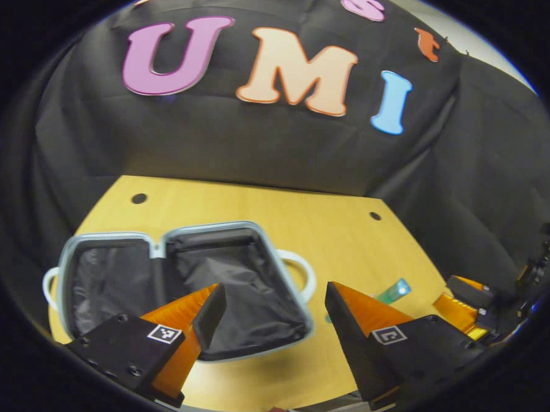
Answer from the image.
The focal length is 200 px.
Camera-to-spot at pixel (294, 317) range? Roughly is fine.
Answer:
roughly 291 mm
Does the camera see the spot at pixel (255, 231) from a shorter distance than the spot at pixel (392, 116)?
Answer:
yes
distance from camera to the spot at pixel (389, 197)? Roughly is fine.
Answer:
roughly 761 mm
What distance separates the spot at pixel (338, 257) from the camera? Roughly is fine.
Answer:
roughly 486 mm
Depth of the spot at pixel (327, 65) from the viewer? Roughly is fine.
Answer:
roughly 419 mm
From this vantage point, how far off is the spot at pixel (272, 289)? Roughly is fine.
Answer:
roughly 351 mm
Taking depth into account, what's the distance between the spot at pixel (389, 197) and the spot at pixel (338, 257)? Roughly is fine.
Answer:
roughly 478 mm
